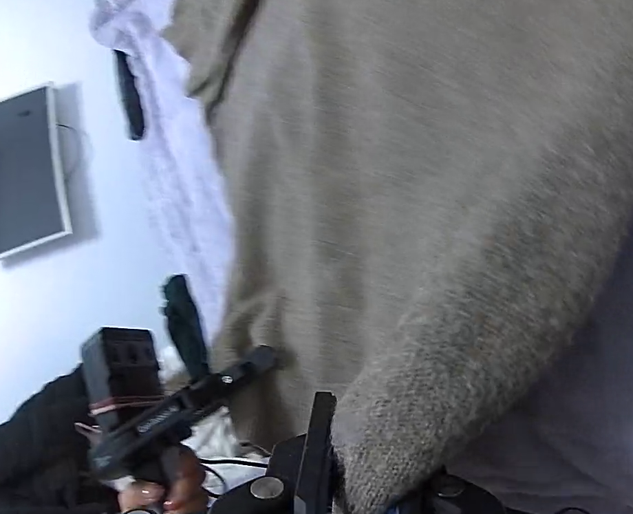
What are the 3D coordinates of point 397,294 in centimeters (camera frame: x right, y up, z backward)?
(3.3, -1.5, -16.8)

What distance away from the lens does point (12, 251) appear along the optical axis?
1.363 meters

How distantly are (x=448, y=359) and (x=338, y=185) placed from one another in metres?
0.129

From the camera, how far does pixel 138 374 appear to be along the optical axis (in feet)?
1.068

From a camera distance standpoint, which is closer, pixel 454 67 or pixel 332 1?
pixel 454 67

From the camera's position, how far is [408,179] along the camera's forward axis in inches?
6.05

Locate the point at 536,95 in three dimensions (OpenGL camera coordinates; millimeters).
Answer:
(50, 39, -84)

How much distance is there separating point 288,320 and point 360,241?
0.118m

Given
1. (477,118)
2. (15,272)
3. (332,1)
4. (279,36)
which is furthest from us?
(15,272)

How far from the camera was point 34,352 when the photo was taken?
1.374m

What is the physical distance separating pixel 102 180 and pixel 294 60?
1648 mm

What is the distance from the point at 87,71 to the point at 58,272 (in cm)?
93.0

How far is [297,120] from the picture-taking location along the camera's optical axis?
0.231m

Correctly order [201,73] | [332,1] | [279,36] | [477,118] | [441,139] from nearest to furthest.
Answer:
[477,118] → [441,139] → [332,1] → [279,36] → [201,73]

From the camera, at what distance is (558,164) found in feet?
0.243

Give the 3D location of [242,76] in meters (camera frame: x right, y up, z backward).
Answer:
(-0.061, 0.145, -0.313)

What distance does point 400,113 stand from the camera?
151 millimetres

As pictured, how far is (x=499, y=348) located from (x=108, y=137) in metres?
1.888

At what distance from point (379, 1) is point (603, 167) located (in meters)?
0.121

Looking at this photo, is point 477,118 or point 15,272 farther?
point 15,272

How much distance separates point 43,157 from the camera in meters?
1.467

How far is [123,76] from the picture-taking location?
874mm

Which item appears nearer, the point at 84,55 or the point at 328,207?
the point at 328,207
